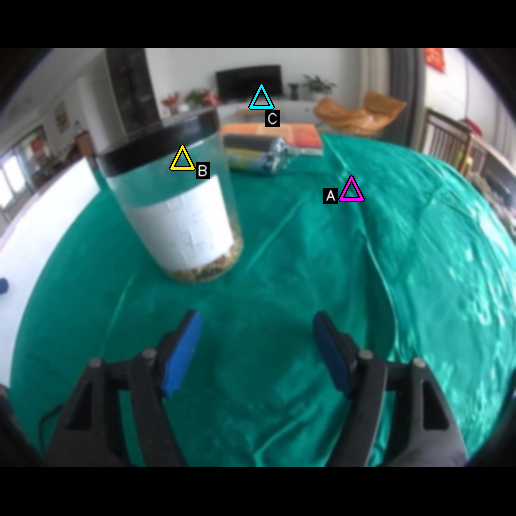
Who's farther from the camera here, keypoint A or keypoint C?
keypoint C
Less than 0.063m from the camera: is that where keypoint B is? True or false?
false
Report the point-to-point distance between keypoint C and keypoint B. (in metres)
2.783m
